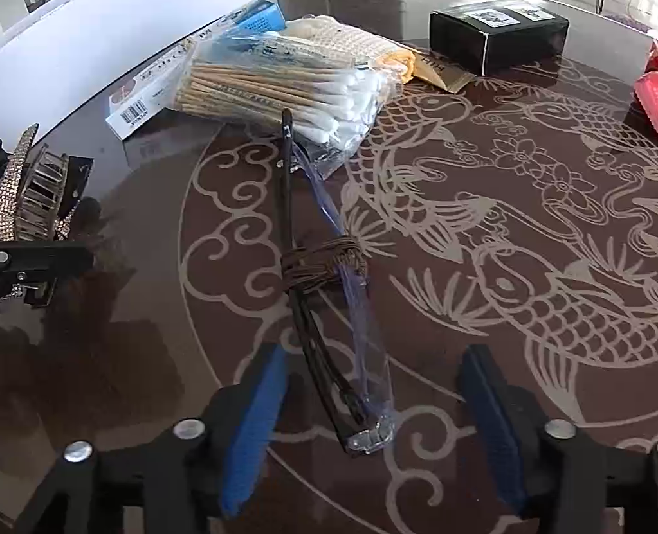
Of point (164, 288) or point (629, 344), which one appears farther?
point (164, 288)

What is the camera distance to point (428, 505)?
0.330 ft

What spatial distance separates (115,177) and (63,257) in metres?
0.08

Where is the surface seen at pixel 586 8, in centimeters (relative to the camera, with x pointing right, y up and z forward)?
(154.9, 160.4, 166.2)

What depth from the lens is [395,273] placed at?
0.15 metres

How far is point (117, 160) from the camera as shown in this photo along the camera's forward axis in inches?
9.10

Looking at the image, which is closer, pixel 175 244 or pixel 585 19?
pixel 175 244

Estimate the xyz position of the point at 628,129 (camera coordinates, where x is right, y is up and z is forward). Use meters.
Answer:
(0.187, 0.086, 0.186)

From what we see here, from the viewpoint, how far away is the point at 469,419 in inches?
4.49

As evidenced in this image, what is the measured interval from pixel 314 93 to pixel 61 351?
0.17 m

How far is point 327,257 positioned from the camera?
5.81 inches

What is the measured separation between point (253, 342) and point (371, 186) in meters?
0.09

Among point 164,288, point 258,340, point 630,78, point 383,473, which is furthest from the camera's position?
point 630,78

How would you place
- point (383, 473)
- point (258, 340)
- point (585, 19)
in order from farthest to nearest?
point (585, 19) > point (258, 340) > point (383, 473)

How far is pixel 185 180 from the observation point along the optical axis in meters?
0.20

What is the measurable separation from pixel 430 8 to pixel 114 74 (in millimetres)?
323

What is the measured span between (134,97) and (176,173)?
76 mm

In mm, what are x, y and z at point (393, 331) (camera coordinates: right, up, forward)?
(23, -23, 137)

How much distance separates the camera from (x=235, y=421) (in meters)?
0.08

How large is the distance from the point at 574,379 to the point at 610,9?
8.870 feet

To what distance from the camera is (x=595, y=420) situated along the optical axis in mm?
103

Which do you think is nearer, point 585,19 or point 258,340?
point 258,340

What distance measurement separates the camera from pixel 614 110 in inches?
7.83
